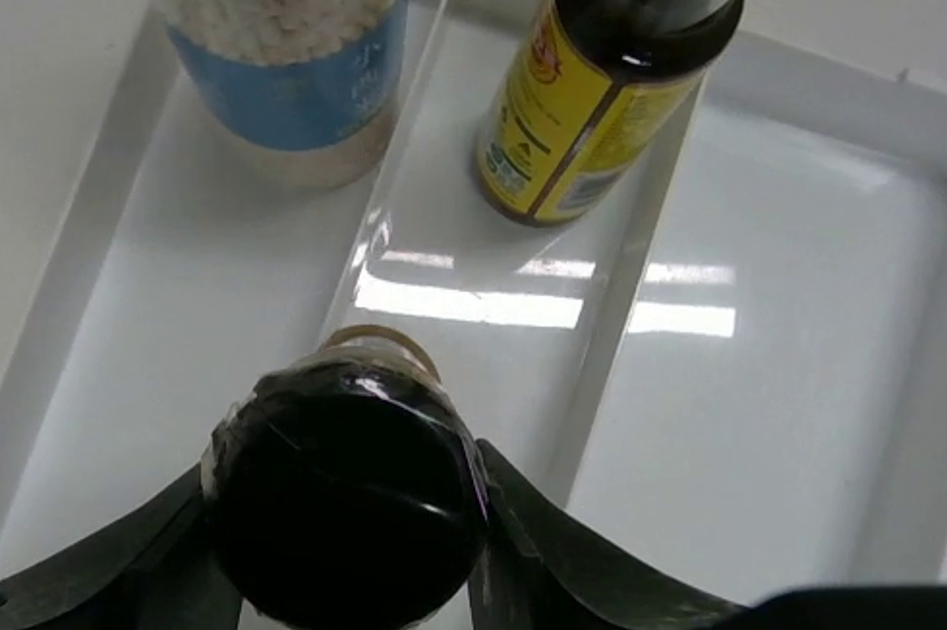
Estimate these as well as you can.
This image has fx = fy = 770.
How much is the width of the small dark-capped bottle @ (344, 478) (cm)? -> approx. 3.9 cm
Looking at this photo, what's the depth of the white ridged tray (cm)? -> approx. 24.7 cm
For the small dark-capped bottle @ (344, 478) and the slim amber yellow-labelled bottle @ (640, 10), whose distance to the camera is larger? -> the slim amber yellow-labelled bottle
I'd like to know the distance between the small dark-capped bottle @ (344, 478) and the white ridged tray @ (739, 368). Report lengths in cm. -> approx. 19.1 cm
